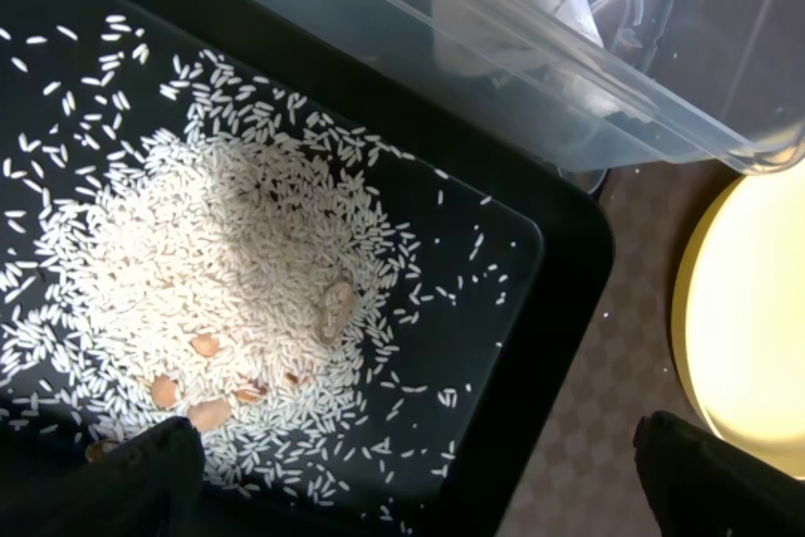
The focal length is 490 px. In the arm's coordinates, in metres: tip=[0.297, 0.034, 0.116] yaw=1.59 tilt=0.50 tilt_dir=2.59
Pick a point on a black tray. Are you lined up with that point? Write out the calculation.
Black tray: at (230, 24)
Where the gripper would land: (333, 335)
Offset right in the image ≈ -0.041 m
Offset up in the image ≈ 0.123 m
Image right, in the arm's axes = (cos(yaw), sin(yaw)) = (cos(1.59), sin(1.59)) = (-0.019, 1.000)
Image up, in the arm's axes = (-sin(yaw), cos(yaw)) = (-1.000, -0.019)
Move = offset right × image right + offset up × image up = -0.041 × (-0.019, 1.000) + 0.123 × (-1.000, -0.019) = (-0.122, -0.043) m
Goal = tip + move = (0.297, 0.034) + (-0.122, -0.043) = (0.175, -0.009) m
Distance to move = √((-0.122)² + (-0.043)²) = 0.129 m
Lined up (within 0.02 m)? 0.129 ≥ 0.02, so no
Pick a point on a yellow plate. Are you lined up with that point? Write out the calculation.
Yellow plate: at (780, 293)
Where the gripper would land: (333, 335)
Offset right in the image ≈ 0.254 m
Offset up in the image ≈ 0.015 m
Image right, in the arm's axes = (cos(yaw), sin(yaw)) = (cos(1.59), sin(1.59)) = (-0.019, 1.000)
Image up, in the arm's axes = (-sin(yaw), cos(yaw)) = (-1.000, -0.019)
Move = offset right × image right + offset up × image up = 0.254 × (-0.019, 1.000) + 0.015 × (-1.000, -0.019) = (-0.020, 0.254) m
Goal = tip + move = (0.297, 0.034) + (-0.020, 0.254) = (0.277, 0.288) m
Distance to move = √((-0.020)² + 0.254²) = 0.255 m
Lined up (within 0.02 m)? 0.255 ≥ 0.02, so no
